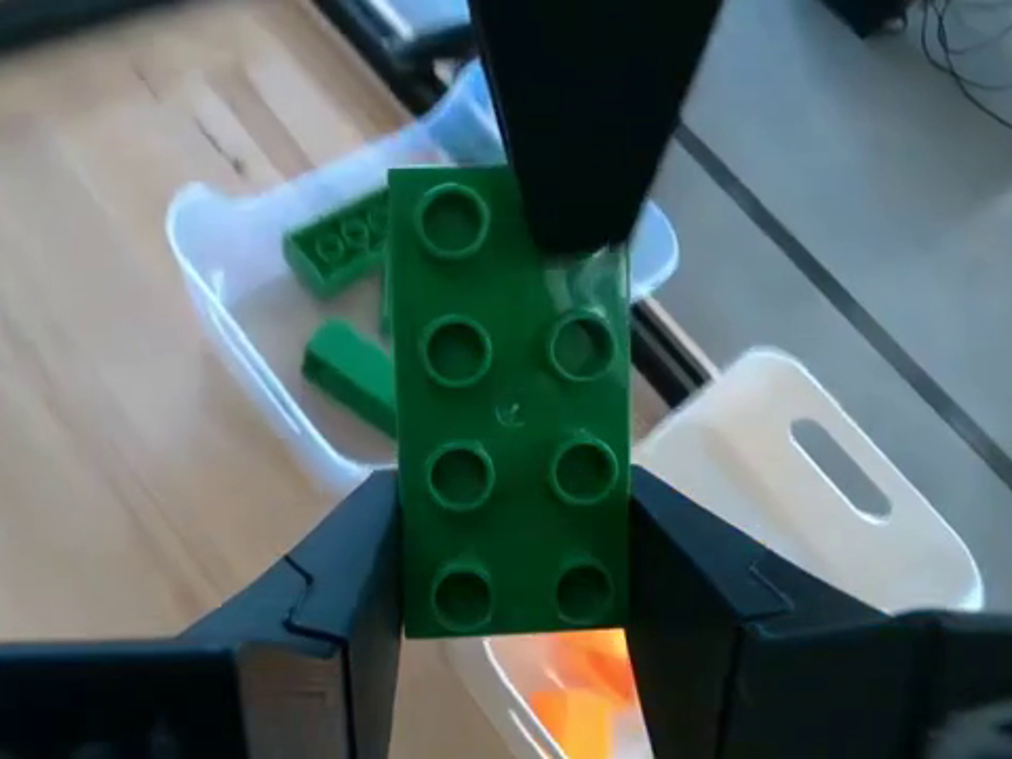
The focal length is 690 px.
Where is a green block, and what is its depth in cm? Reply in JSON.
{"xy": [511, 317], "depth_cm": 8.7}
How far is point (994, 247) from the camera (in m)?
1.883
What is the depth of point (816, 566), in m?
0.349
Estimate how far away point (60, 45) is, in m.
0.373
